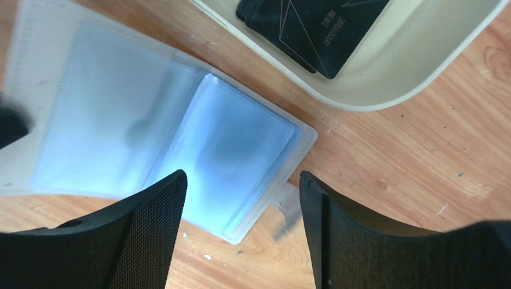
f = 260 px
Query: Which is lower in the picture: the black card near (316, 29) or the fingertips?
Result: The fingertips
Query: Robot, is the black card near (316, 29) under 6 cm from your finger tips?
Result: No
